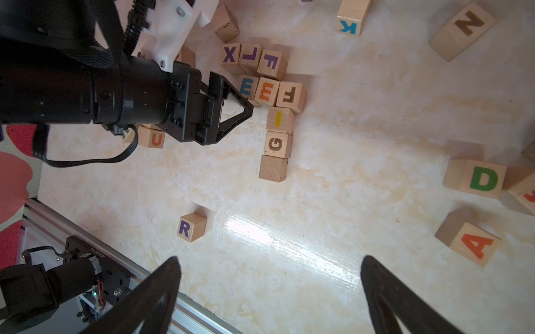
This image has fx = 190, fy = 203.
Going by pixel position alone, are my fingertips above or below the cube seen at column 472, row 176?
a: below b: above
a
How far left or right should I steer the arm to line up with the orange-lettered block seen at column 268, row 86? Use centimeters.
left: 0.1 cm
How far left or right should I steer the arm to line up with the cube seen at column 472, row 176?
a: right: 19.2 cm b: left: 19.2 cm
a
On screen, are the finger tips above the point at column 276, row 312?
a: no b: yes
b
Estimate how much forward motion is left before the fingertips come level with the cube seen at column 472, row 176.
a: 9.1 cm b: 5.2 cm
a
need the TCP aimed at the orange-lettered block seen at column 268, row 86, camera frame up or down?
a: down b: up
b
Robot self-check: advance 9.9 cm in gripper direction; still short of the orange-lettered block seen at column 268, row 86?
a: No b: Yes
b
